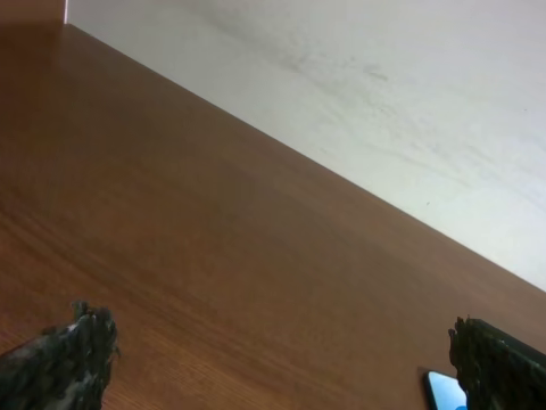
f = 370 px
The phone is located 31.3 cm from the end effector's fingertips.
